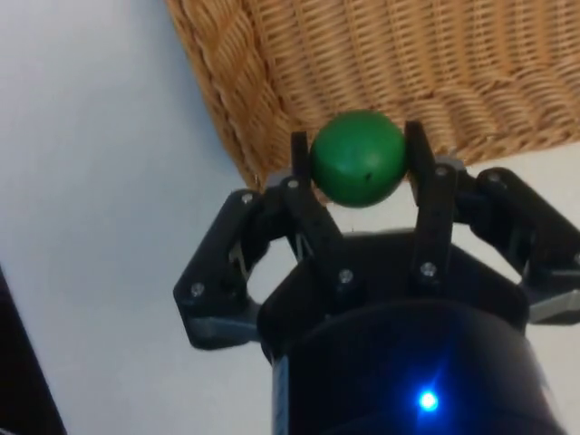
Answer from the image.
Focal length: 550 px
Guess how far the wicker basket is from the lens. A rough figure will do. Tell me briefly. Roughly 36cm from the viewpoint.
